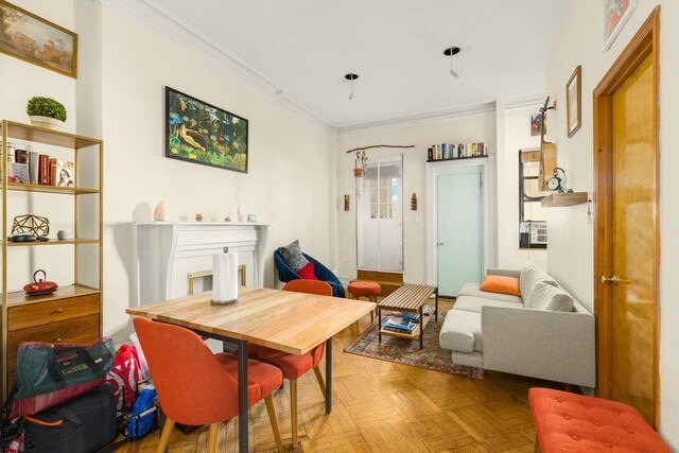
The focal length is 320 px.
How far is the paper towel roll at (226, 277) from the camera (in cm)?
187.5
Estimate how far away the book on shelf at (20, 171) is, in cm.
203.9
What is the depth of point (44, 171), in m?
2.168
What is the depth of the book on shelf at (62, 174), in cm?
225.8
